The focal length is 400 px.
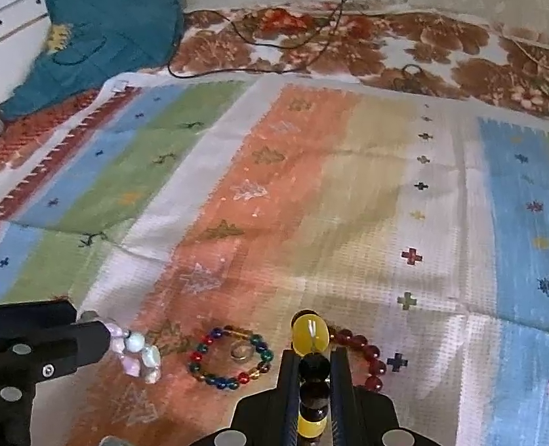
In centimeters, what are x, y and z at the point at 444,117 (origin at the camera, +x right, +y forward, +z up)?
(25.3, 56.2, 16.6)

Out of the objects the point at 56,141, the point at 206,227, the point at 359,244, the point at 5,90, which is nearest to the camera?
the point at 359,244

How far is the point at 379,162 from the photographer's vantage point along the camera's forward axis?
0.480 m

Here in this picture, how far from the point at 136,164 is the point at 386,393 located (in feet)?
1.417

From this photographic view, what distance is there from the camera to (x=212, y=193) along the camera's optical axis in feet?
1.524

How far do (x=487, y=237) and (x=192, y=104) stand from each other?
19.44 inches

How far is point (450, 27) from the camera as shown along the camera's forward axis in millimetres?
734

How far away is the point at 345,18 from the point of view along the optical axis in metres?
0.838

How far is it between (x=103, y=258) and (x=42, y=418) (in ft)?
0.597

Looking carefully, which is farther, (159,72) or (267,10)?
(267,10)

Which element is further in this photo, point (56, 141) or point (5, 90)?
point (5, 90)

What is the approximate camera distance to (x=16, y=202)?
0.520 m

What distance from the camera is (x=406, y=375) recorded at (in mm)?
278

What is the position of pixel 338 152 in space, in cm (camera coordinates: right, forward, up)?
(8.0, 50.2, 9.0)

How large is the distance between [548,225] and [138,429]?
0.456 meters

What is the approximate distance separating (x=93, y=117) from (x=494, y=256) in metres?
0.686

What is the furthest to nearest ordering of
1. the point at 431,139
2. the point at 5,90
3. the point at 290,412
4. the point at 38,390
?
the point at 5,90 > the point at 431,139 > the point at 38,390 > the point at 290,412

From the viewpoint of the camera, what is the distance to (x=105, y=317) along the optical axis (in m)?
0.349

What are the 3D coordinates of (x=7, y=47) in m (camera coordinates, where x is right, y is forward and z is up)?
(-0.731, 0.841, 0.491)

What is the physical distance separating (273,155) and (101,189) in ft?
0.752

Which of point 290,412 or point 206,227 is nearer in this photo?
point 290,412

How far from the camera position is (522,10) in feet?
2.240

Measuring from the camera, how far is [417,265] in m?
0.354
